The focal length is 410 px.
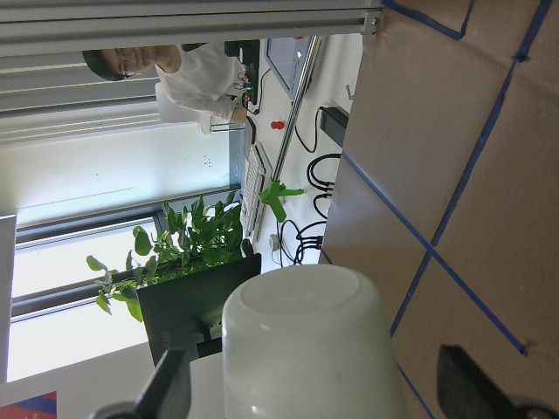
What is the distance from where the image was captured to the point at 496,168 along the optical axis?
414mm

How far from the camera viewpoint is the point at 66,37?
1.301 feet

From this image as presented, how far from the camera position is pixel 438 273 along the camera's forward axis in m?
0.529

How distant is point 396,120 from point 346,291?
0.440 metres

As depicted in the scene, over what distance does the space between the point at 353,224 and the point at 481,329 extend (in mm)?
278

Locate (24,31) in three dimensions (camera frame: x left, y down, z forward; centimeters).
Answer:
(24.0, -16.6, 37.7)

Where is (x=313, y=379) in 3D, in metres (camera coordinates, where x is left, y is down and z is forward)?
(-0.010, 0.053, 0.126)

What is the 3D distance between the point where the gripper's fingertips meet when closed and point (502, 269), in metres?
0.354

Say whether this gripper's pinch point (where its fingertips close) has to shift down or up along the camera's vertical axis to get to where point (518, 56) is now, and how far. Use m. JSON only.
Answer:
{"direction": "up", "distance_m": 0.197}

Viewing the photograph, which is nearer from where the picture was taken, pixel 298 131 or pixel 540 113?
pixel 540 113

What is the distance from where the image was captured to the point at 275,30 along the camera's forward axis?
470 millimetres

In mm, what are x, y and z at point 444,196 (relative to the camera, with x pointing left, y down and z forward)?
(-196, -15, 491)

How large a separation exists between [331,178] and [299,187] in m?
0.208

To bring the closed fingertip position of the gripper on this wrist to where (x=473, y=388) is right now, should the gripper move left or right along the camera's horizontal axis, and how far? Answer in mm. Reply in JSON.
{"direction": "right", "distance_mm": 44}

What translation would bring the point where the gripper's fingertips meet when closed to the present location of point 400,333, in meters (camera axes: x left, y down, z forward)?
(-0.176, 0.138, 0.479)

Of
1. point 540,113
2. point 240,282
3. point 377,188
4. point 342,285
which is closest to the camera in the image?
point 342,285

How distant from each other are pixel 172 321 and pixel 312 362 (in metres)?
1.019

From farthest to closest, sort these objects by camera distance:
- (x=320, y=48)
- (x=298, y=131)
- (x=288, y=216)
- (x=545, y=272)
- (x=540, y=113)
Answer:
(x=288, y=216) > (x=298, y=131) > (x=320, y=48) > (x=545, y=272) > (x=540, y=113)

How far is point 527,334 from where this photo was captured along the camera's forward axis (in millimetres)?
420

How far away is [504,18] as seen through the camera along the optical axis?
372mm

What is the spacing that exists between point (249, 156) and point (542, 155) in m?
1.049

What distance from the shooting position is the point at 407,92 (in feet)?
1.675

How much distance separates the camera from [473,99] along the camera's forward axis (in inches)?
16.60

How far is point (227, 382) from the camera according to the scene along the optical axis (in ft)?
0.474

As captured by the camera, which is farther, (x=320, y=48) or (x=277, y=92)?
(x=277, y=92)

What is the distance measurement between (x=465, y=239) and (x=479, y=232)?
0.023 metres

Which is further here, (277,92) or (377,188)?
(277,92)
